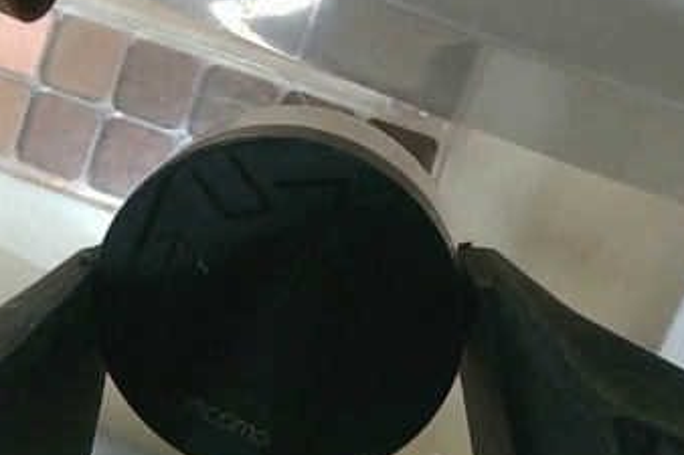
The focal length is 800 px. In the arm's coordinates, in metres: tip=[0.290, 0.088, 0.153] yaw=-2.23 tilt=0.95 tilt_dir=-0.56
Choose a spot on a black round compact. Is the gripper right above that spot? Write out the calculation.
Black round compact: at (284, 328)
Where the gripper would land: (297, 271)
Gap right in the image ≈ 0.003 m
Gap up in the image ≈ -0.008 m
Image right, in the arm's axes = (cos(yaw), sin(yaw)) = (cos(-2.23), sin(-2.23)) = (-0.612, -0.790)
Image up, in the arm's axes = (-sin(yaw), cos(yaw)) = (0.790, -0.612)
Move = gap right × image right + gap up × image up = 0.003 × (-0.612, -0.790) + (-0.008) × (0.790, -0.612) = (-0.008, 0.003) m
Goal = tip + move = (0.290, 0.088) + (-0.008, 0.003) = (0.282, 0.091) m
Length of the move = √((-0.008)² + 0.003²) = 0.009 m
Lined up (within 0.02 m)? 0.009 < 0.02, so yes
